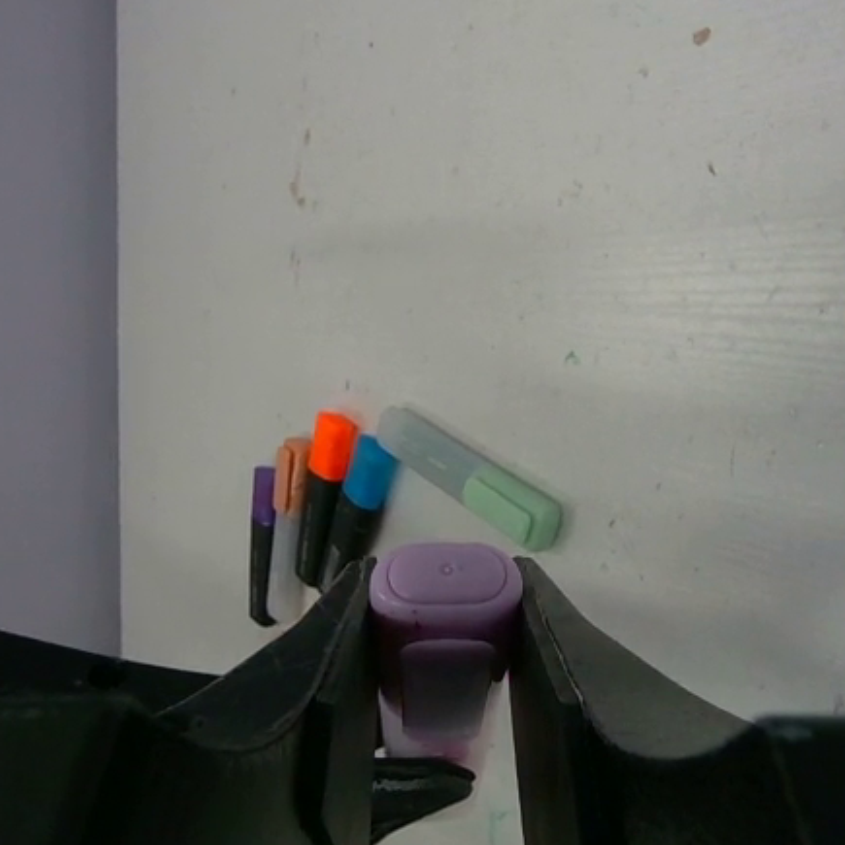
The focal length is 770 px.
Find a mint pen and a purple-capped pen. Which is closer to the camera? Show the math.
Mint pen: pixel (471, 480), depth ≈ 33.9 cm
Purple-capped pen: pixel (263, 542), depth ≈ 48.6 cm
Compare the depths: 33.9 < 48.6
Answer: mint pen
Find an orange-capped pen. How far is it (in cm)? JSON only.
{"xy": [329, 486], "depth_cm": 42.6}
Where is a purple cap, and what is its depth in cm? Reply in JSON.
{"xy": [445, 574], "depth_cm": 11.7}
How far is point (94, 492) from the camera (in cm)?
73.2
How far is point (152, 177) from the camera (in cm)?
61.3
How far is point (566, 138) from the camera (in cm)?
31.0
